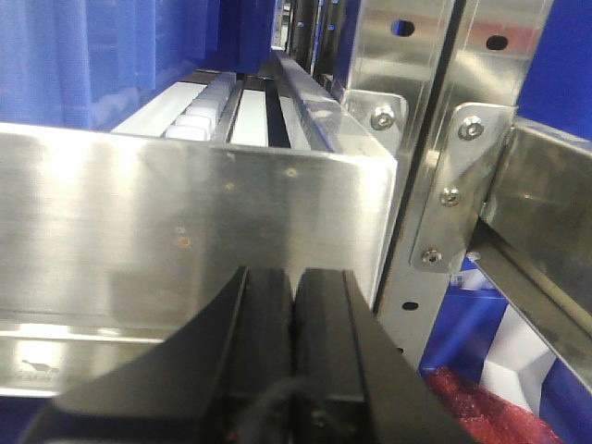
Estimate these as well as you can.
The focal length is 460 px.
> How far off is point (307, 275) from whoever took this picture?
approx. 10.8 cm
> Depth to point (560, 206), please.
approx. 24.7 cm
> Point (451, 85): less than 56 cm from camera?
yes
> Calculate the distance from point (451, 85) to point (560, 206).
approx. 8.9 cm
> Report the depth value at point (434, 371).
approx. 89.2 cm
